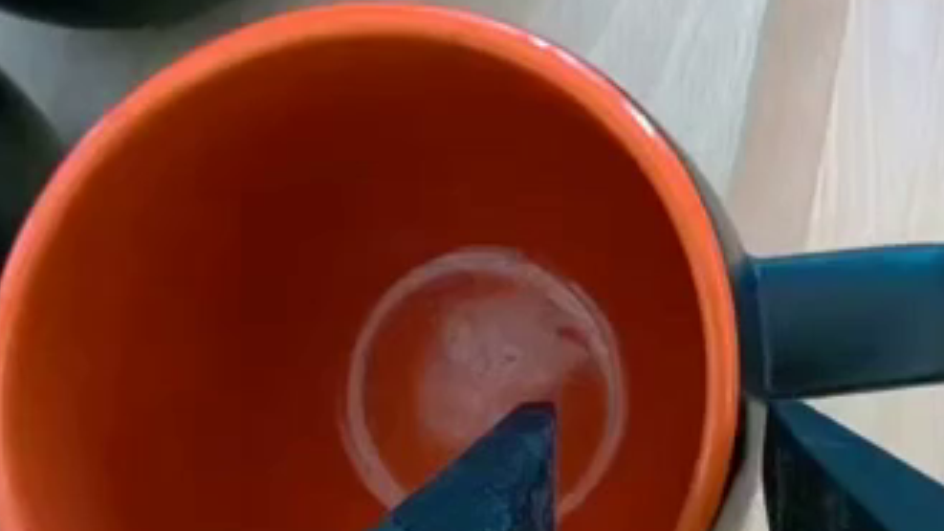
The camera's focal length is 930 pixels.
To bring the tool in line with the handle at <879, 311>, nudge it right.
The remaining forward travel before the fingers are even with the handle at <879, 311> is 1.1 cm.
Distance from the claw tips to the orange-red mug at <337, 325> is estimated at 6.4 cm.
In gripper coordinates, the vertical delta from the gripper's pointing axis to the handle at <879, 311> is 1.1 cm up.
